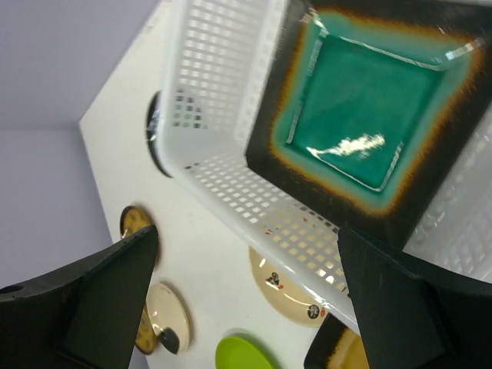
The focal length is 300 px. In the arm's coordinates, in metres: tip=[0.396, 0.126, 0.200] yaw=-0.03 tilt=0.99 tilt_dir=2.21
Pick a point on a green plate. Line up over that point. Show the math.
Green plate: at (236, 353)
Spot straight below the gripper: (378, 194)
Error right in the picture ≈ -0.229 m
Error up in the picture ≈ -0.290 m
Picture right, in the arm's axes = (cos(yaw), sin(yaw)) = (cos(-0.03), sin(-0.03)) = (1.000, -0.030)
Picture up, in the arm's axes = (-sin(yaw), cos(yaw)) = (0.030, 1.000)
Move = error right × picture right + error up × picture up = -0.229 × (1.000, -0.030) + (-0.290) × (0.030, 1.000) = (-0.238, -0.283) m
New position = tip + move = (0.396, 0.126) + (-0.238, -0.283) = (0.158, -0.157) m
Distance to move = √((-0.238)² + (-0.283)²) = 0.370 m
Lined up before the move (within 0.02 m)? 0.370 ≥ 0.02, so no
